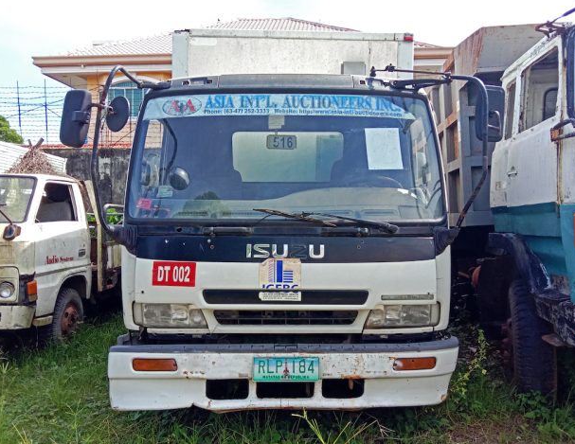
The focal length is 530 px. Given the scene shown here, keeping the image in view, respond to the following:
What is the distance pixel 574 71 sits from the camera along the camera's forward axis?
3.05 metres

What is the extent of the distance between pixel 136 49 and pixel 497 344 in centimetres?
1433

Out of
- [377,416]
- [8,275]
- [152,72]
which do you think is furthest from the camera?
[152,72]

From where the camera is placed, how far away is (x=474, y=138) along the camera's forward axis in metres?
5.22

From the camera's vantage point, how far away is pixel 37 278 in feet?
16.2

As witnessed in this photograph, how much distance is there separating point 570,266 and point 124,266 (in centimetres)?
269

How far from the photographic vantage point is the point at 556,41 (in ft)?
11.2

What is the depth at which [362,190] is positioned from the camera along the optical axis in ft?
10.9

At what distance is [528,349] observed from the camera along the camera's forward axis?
3782 millimetres

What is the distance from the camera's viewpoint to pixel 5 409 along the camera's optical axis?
395 cm

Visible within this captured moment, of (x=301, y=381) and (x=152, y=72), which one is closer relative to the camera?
(x=301, y=381)

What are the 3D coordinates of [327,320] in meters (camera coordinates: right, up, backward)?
(0.24, -0.60, -3.21)

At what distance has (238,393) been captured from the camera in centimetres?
337

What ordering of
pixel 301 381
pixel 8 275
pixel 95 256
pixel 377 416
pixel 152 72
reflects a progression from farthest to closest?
1. pixel 152 72
2. pixel 95 256
3. pixel 8 275
4. pixel 377 416
5. pixel 301 381

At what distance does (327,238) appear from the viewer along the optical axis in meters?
3.13

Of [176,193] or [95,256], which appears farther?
[95,256]

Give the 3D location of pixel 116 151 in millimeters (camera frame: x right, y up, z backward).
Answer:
(-3681, 1505, -11257)

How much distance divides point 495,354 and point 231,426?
2725mm

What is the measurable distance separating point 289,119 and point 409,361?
5.54ft

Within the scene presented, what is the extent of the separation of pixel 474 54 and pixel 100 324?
17.4 feet

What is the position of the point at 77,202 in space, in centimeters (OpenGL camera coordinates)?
(-242, 23, -604)

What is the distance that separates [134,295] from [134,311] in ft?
0.34

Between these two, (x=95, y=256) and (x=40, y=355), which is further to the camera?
(x=95, y=256)
